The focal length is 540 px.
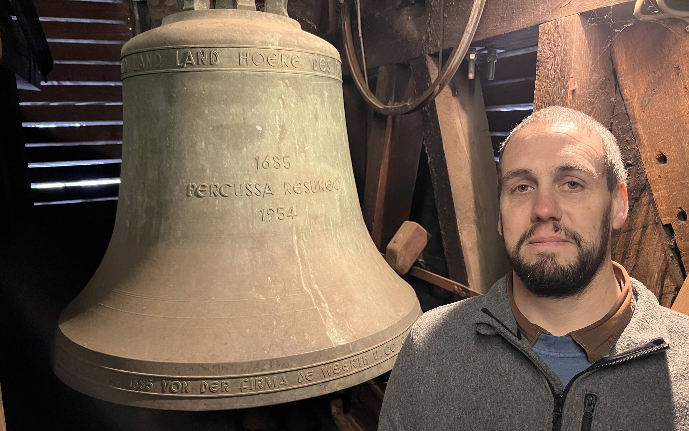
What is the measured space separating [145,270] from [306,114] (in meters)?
0.52

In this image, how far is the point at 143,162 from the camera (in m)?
1.31

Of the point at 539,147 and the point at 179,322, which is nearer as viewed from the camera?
the point at 539,147

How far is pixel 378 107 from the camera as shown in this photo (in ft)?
6.37

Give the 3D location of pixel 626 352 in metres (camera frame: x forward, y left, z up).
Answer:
(0.82, -0.42, -0.21)

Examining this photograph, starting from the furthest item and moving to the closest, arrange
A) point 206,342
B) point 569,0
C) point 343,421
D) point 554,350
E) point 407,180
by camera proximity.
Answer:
point 407,180
point 343,421
point 569,0
point 206,342
point 554,350

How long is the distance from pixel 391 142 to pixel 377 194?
0.24 meters

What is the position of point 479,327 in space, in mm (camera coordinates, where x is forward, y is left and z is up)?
(941, -235, -194)

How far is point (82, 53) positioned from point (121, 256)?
3.12 m

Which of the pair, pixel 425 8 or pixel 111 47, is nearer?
pixel 425 8

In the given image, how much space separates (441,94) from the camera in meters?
1.94

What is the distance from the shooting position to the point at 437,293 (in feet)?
7.75

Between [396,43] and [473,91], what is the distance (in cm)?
35

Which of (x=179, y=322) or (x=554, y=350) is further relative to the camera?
(x=179, y=322)

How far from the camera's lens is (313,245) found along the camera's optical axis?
1283 mm

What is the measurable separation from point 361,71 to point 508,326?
1.77 m

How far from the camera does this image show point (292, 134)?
4.17ft

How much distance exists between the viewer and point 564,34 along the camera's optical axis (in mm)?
1373

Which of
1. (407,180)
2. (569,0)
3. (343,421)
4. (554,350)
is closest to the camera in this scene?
(554,350)

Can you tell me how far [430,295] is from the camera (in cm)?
242

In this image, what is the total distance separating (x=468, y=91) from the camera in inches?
79.0

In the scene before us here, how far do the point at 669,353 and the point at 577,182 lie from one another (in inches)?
11.4

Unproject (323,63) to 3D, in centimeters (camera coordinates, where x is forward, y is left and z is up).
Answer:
(133, 5, 37)
